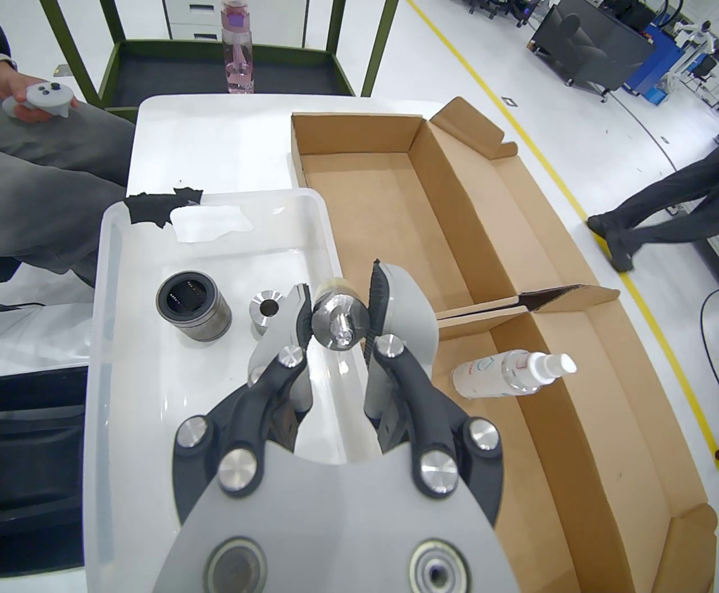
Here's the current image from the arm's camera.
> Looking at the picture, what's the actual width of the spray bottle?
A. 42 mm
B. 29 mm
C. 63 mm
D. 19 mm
A. 42 mm
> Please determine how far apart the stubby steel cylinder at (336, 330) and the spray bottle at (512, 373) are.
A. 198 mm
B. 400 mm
A. 198 mm
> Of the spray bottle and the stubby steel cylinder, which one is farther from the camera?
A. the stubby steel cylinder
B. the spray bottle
B. the spray bottle
